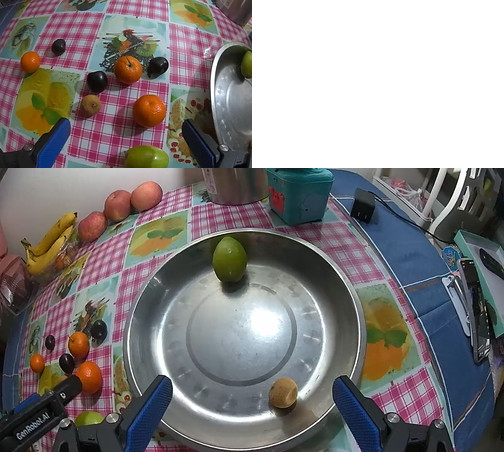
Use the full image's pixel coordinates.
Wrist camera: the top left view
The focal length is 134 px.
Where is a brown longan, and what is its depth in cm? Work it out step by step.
Location: (90, 106)
Edge pixels: (86, 95), (94, 114)
Span in pixels = sqrt((94 - 86)^2 + (114 - 95)^2) = 21 px
Physical span: about 2.5 cm
Depth = focal length * physical span / span in pixels = 134 * 2.5 / 21 = 16.0 cm
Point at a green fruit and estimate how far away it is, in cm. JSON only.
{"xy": [146, 160], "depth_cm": 11.9}
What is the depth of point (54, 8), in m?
0.25
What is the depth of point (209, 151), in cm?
6.2
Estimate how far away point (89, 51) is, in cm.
20.7
